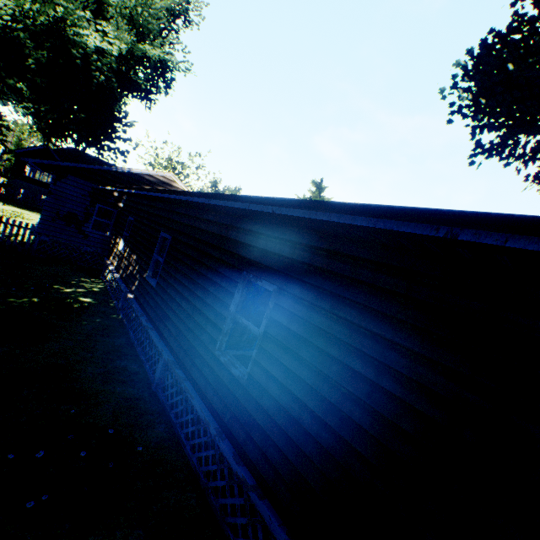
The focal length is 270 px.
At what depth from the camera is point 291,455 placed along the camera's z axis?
3.27 meters

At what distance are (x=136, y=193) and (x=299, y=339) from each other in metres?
6.27

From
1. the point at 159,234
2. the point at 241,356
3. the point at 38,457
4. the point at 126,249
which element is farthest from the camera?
the point at 126,249

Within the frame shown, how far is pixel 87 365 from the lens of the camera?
6.55 metres

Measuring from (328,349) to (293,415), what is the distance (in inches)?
38.5

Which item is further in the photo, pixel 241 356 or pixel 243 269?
pixel 241 356

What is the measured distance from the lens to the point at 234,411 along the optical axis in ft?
13.8

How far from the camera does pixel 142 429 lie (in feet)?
17.1

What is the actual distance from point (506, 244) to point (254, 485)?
12.9 ft

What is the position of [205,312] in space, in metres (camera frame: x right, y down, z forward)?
(-1.32, 0.87, 5.52)

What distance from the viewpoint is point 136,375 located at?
22.5ft

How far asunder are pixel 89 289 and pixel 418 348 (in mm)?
13049

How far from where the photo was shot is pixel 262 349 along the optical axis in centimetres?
405

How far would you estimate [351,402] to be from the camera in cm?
288

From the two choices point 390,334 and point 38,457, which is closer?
point 390,334

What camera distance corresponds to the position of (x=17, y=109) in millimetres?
22719

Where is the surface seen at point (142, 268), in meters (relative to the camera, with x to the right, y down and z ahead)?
(-4.39, -0.04, 9.28)

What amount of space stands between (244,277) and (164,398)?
3.68 metres

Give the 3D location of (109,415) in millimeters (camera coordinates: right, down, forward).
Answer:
(-3137, 2841, 5270)

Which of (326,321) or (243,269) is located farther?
(243,269)

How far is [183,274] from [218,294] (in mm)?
1863

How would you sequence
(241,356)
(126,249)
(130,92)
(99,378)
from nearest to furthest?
(99,378), (241,356), (126,249), (130,92)

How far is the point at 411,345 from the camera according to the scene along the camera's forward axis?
258 centimetres
